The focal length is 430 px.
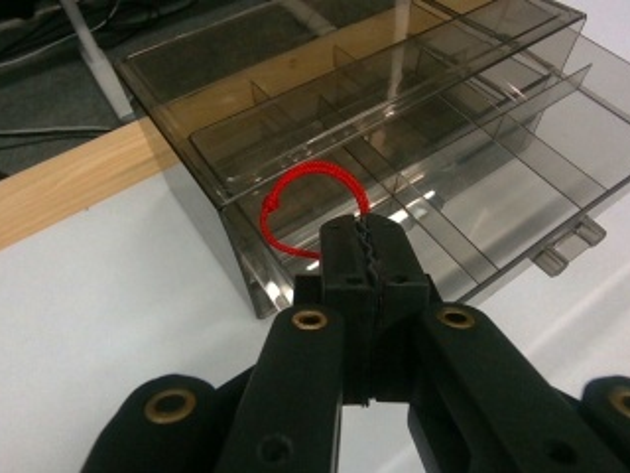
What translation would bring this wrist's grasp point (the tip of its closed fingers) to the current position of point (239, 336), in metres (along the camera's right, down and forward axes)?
(-0.054, 0.050, 0.134)

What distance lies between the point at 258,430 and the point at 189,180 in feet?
0.515

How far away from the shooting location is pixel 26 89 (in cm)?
144.1

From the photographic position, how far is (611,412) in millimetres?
55

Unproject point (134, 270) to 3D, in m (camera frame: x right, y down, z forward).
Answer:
(-0.116, 0.022, 0.275)

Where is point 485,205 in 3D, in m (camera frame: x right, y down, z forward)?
(0.117, -0.021, 0.292)

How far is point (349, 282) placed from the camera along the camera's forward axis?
0.082m

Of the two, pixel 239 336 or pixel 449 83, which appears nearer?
pixel 449 83

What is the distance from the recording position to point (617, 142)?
0.811 ft

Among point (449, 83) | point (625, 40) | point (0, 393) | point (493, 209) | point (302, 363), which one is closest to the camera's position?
point (302, 363)

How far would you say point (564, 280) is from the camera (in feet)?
0.845

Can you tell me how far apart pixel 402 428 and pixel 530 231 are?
0.154 meters

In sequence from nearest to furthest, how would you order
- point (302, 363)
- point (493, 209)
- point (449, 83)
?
point (302, 363) → point (449, 83) → point (493, 209)

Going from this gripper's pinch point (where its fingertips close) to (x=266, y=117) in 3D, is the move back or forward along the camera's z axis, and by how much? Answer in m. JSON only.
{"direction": "forward", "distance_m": 0.086}

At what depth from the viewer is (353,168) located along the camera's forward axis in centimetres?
20.8

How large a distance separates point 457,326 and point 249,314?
0.195 metres

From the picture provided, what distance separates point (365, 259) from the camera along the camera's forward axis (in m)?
0.091

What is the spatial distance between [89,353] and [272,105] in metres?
0.174

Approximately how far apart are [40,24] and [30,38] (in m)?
0.098

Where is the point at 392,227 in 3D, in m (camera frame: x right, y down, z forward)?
(0.020, -0.002, 0.109)

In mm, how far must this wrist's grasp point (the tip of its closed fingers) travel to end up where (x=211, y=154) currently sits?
101

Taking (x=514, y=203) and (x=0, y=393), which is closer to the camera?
(x=0, y=393)

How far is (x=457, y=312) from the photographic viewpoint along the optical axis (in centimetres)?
7.6

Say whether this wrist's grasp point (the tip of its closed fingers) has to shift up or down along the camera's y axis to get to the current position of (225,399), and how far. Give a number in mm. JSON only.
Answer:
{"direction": "down", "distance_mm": 17}

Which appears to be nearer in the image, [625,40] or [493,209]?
[493,209]

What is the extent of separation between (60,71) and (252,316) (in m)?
1.627

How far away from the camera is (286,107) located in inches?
8.03
